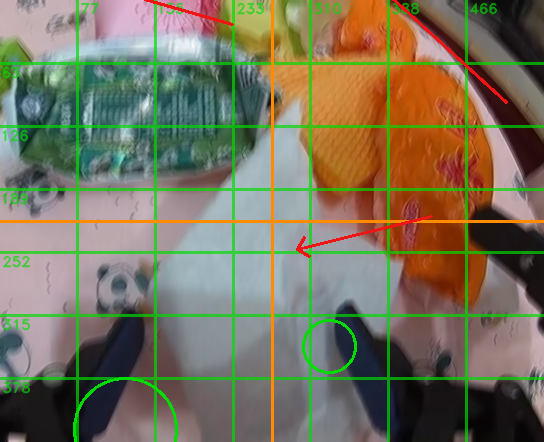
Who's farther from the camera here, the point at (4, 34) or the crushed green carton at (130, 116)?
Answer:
point at (4, 34)
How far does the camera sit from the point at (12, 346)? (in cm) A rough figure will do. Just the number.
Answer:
10
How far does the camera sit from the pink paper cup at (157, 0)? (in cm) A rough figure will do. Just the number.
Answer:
14
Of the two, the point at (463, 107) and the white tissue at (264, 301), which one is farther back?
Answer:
point at (463, 107)
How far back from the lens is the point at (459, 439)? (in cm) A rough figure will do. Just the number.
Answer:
13
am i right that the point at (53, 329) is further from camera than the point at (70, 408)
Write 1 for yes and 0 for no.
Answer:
1
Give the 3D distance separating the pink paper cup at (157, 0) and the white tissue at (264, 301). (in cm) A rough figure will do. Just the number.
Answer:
16
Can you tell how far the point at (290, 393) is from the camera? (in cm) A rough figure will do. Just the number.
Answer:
11
